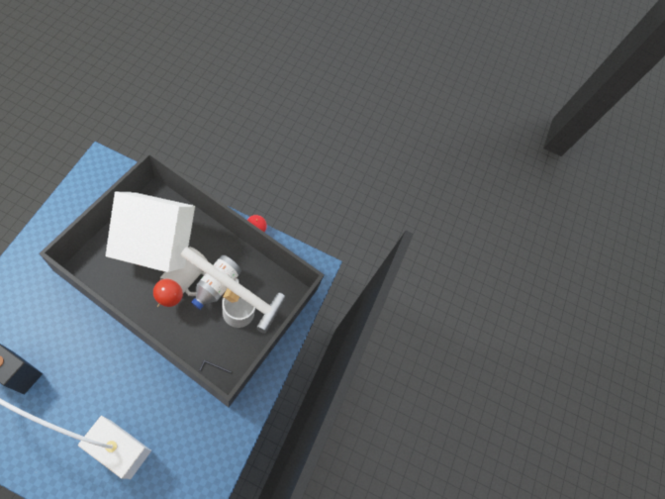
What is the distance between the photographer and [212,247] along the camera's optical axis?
4.791ft

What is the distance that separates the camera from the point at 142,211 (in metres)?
1.253

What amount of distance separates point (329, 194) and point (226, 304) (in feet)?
3.458

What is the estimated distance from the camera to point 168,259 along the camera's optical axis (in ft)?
4.108

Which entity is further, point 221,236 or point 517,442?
point 517,442

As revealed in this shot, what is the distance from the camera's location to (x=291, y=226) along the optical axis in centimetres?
223.4

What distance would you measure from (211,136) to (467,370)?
4.936 feet

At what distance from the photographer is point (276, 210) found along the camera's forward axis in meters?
2.252

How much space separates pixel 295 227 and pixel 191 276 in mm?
921

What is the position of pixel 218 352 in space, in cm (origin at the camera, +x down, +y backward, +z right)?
(27.1, -134.3, -30.1)

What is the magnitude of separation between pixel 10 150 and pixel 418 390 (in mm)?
1969

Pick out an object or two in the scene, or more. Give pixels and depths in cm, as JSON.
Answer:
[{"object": "mug", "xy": [237, 312], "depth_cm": 139.3}, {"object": "bottle", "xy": [213, 286], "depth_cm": 131.4}, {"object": "box", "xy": [149, 231], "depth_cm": 125.4}]

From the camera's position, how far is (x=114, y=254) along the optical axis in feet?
4.189

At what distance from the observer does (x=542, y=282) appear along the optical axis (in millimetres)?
2347

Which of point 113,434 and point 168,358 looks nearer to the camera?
point 113,434

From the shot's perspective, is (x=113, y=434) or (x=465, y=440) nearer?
(x=113, y=434)

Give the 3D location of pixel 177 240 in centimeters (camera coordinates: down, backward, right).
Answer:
(-2.4, -126.9, -38.7)

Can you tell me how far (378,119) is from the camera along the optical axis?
8.396ft
